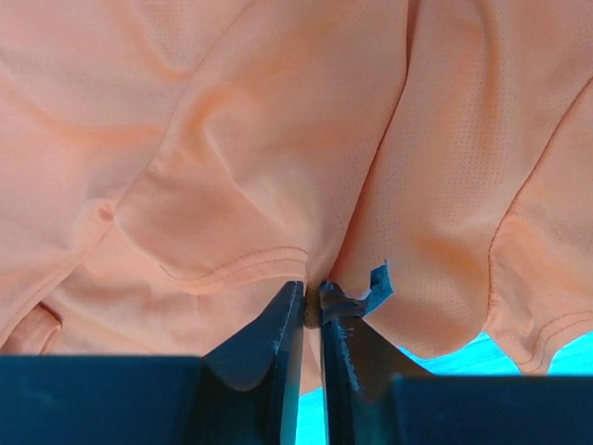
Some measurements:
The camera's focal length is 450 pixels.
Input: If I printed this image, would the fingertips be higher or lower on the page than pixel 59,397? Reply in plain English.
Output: The fingertips are higher in the image.
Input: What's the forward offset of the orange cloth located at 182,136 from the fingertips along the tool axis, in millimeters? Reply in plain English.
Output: In the gripper's forward direction, the gap from the tips to the orange cloth located at 182,136 measures 58 millimeters.
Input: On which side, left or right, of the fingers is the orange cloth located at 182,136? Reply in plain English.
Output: The side of the gripper that the orange cloth located at 182,136 is on is the left.
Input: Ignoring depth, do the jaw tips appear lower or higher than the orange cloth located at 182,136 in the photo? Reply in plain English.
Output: The jaw tips are lower in the photo.
